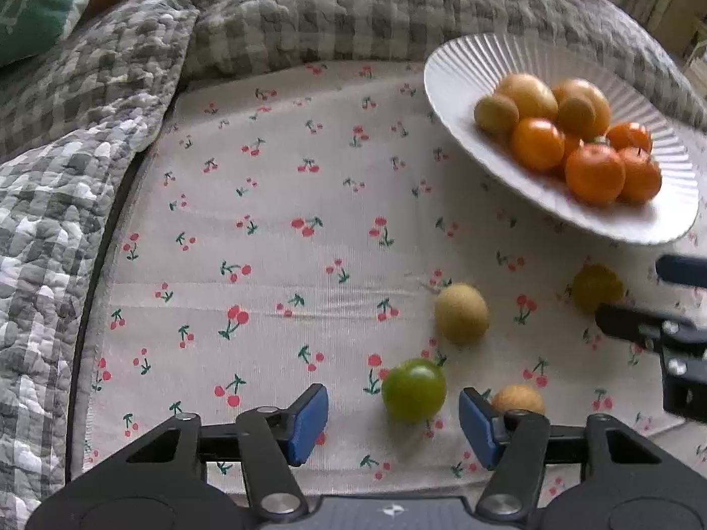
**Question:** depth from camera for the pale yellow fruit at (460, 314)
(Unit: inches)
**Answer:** 6.7 in

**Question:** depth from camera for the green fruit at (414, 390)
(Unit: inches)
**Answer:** 6.0 in

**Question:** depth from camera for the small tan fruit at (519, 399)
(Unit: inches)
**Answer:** 6.1 in

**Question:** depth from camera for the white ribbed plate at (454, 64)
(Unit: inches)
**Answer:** 8.8 in

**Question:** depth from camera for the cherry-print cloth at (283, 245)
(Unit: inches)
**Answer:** 7.7 in

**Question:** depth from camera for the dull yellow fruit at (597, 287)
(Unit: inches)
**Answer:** 7.2 in

